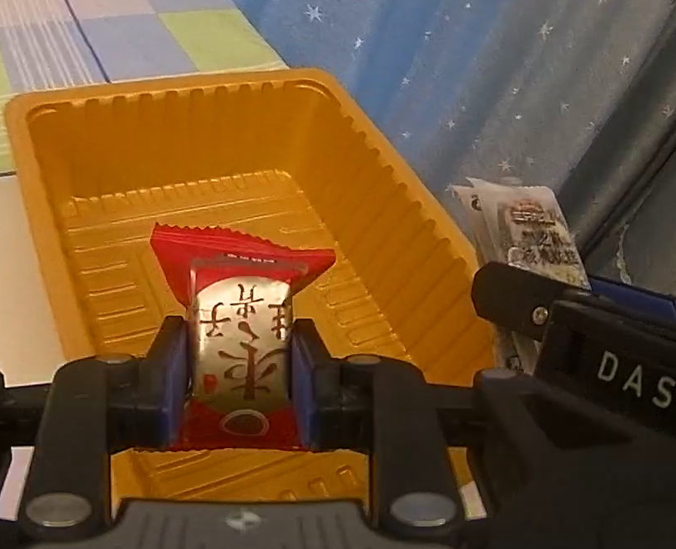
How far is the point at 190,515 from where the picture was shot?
0.205 feet

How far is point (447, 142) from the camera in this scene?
1.18 m

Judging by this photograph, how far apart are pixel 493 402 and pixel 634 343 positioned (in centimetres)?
4.3

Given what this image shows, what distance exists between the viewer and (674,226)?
3.522 ft

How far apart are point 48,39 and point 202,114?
7.25 inches

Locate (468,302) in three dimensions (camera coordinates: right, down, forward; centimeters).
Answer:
(7.0, 1.6, 32.8)

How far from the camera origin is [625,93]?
98.8cm

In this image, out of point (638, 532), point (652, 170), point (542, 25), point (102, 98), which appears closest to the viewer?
point (638, 532)

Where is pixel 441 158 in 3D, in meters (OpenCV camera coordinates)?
(0.207, -0.223, 1.203)

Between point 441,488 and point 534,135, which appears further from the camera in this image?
point 534,135

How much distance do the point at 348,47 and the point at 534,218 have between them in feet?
2.43

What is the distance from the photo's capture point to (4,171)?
34.2cm

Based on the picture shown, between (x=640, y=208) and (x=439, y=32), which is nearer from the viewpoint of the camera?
(x=439, y=32)

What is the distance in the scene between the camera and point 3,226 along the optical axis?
12.57 inches

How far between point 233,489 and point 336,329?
11.6cm

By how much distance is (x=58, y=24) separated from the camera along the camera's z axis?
1.475 feet

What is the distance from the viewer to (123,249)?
33.9cm
